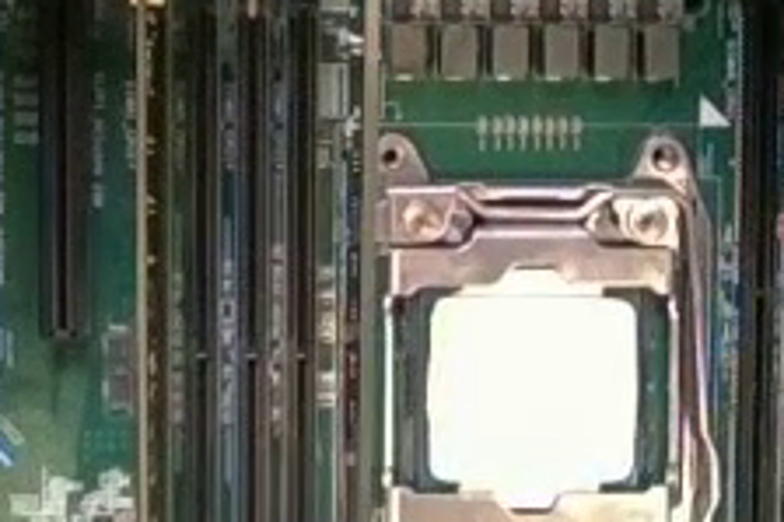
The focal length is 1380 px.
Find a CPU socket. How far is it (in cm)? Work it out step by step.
Location: (547, 429)
Endpoints: (385, 378), (703, 373)
Span in the image = √((703 - 385)² + (378 - 373)²) = 318 px
Real span ≈ 6.7 cm
Distance = focal length × real span / span in the image = 1380 × 6.7 / 318 = 29.1 cm
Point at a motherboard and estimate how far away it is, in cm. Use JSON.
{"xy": [26, 148], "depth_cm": 28.6}
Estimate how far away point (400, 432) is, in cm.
28.4
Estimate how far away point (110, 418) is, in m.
0.288
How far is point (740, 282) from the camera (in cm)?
28.5
